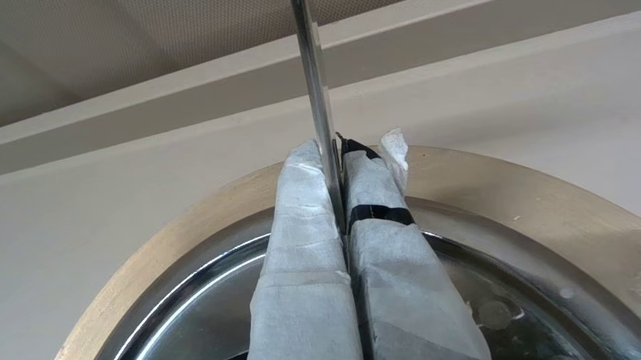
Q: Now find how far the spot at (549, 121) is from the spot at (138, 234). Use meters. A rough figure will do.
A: I get 0.20 m.
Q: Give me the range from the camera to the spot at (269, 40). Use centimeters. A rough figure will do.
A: Roughly 23 cm.
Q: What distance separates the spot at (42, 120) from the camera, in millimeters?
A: The spot at (42, 120) sits about 268 mm away.
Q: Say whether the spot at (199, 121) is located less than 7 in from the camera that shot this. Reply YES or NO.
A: NO
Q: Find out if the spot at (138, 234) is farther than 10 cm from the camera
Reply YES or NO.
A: YES
